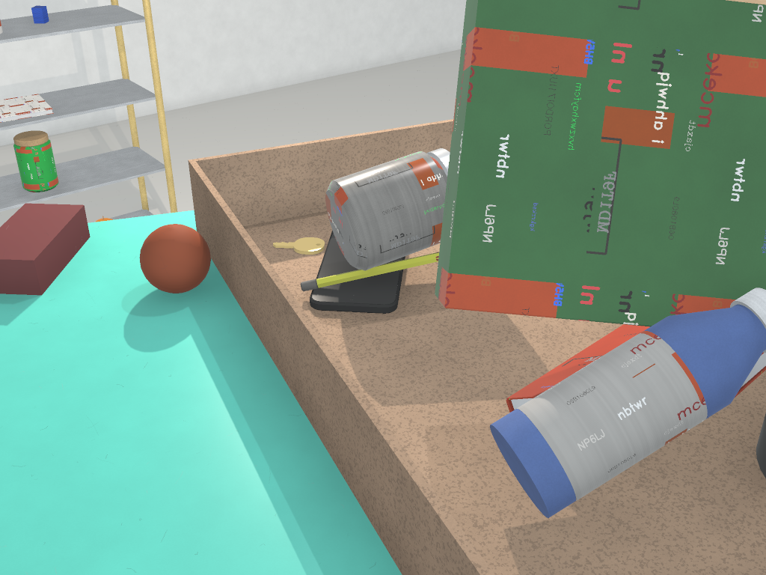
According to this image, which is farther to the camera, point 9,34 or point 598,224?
point 9,34

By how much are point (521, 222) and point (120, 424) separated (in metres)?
0.29

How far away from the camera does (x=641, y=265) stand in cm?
51.5

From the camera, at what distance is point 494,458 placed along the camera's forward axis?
532 millimetres

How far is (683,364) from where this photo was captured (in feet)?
1.31

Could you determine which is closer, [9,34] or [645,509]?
[645,509]

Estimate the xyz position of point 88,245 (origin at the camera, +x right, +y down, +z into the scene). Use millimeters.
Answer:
(-270, -38, 791)

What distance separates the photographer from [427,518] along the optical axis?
40.4 cm

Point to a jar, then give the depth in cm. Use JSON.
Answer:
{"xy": [389, 208], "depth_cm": 66.4}

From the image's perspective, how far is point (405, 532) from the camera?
1.438 feet

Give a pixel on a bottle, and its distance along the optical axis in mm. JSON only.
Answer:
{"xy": [631, 401], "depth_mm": 397}

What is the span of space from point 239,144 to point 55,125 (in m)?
0.68

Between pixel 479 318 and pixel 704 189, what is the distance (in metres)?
0.22

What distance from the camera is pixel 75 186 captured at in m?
2.18

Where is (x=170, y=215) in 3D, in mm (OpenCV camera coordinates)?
(-209, -71, 849)

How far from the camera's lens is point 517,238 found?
50.9 centimetres

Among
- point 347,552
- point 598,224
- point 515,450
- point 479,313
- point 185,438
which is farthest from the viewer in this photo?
point 479,313

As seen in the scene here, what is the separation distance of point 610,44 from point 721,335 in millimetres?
187

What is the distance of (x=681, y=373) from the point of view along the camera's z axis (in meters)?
0.40
